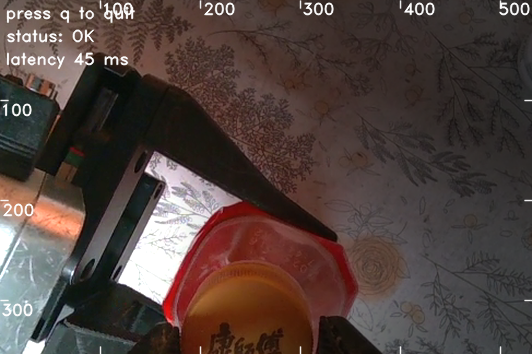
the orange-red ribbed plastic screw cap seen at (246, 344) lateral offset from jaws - Left by 0.1 cm.
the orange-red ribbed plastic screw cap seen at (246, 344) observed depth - 9.1 cm.
